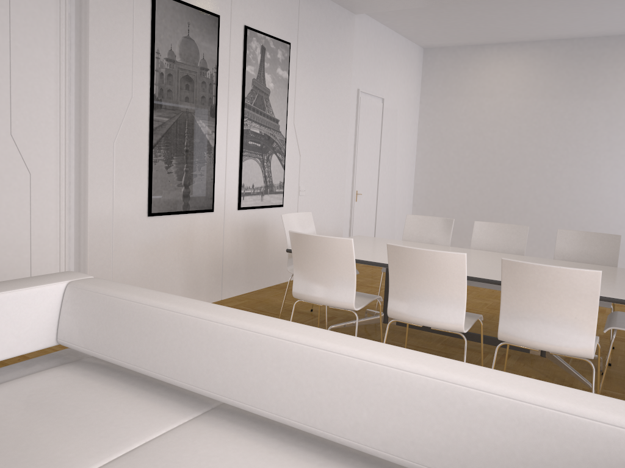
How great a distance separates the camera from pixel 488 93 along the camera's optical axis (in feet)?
29.7

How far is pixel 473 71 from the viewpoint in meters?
9.16

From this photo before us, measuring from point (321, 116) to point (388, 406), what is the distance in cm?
543

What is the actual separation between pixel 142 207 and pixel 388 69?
17.4 feet

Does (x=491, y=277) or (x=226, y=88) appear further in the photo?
(x=226, y=88)

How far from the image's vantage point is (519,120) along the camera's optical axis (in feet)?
29.0

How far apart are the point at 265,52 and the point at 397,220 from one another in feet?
15.3

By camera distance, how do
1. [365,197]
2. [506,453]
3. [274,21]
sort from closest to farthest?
1. [506,453]
2. [274,21]
3. [365,197]

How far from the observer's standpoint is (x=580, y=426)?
3.95 ft

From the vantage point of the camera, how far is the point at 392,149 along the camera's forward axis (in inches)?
349

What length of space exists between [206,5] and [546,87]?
19.8 ft

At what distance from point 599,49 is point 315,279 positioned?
22.9 feet

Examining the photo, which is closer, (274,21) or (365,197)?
(274,21)

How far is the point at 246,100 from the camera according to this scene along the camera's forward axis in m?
5.28

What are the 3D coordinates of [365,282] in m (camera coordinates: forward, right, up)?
(6.44, 0.64, -0.71)

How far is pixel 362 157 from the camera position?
7.91 meters

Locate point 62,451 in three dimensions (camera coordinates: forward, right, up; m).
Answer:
(1.53, -0.71, -0.65)

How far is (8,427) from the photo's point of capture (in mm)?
1650

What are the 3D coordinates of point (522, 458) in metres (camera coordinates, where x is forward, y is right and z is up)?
(1.25, 0.49, -0.55)

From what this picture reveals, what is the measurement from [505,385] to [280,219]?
4791 millimetres

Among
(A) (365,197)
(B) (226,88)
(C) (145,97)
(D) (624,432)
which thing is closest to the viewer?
(D) (624,432)

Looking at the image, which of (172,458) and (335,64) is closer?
(172,458)

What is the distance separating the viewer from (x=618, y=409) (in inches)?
48.1
